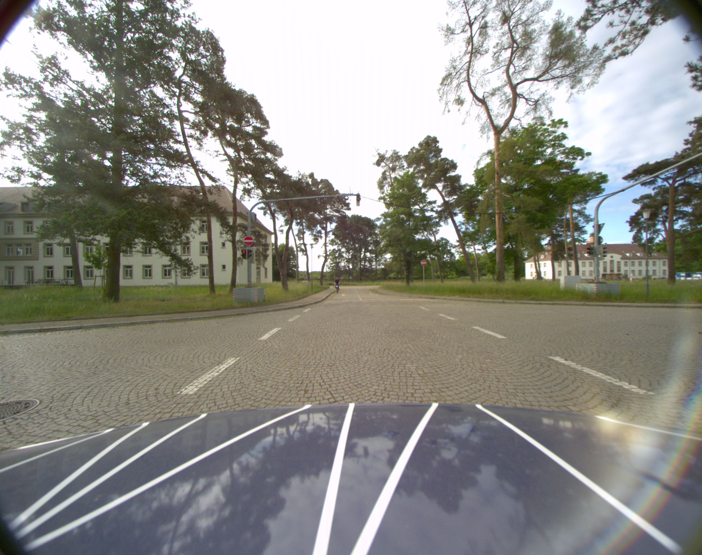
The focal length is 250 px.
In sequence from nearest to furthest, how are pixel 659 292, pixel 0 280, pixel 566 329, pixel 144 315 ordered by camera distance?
pixel 566 329 → pixel 144 315 → pixel 659 292 → pixel 0 280

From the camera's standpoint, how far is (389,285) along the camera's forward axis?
120ft

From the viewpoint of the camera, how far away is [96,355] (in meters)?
5.63

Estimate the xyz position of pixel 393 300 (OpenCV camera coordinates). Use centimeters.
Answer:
(313, 158, 1895)

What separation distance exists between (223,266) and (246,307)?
92.9 feet

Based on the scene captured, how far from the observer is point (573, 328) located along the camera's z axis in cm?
820

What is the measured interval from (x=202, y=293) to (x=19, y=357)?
846 inches

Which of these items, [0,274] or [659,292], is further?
[0,274]

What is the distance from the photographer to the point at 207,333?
319 inches

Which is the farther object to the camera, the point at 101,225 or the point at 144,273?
the point at 144,273

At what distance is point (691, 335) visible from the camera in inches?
280

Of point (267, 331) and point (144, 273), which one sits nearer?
point (267, 331)

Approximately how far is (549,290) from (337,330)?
17107mm

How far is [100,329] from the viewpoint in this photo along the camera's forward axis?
8.85m

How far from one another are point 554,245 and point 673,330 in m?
61.0

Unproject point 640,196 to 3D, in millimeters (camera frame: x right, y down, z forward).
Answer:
(66285, -19325, 56619)

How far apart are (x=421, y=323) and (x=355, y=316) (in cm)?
303

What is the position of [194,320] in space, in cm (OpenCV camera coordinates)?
(-675, 172, 1050)

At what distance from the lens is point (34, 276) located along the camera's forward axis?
38.2 meters

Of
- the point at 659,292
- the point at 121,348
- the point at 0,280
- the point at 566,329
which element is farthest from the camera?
the point at 0,280

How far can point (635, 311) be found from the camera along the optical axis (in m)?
12.4

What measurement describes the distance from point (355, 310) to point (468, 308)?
21.3 ft

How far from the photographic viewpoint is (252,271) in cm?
4316
